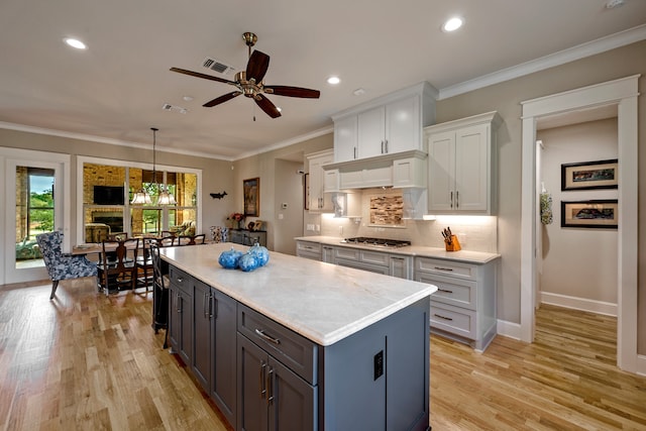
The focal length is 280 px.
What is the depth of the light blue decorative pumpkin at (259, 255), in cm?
216.6
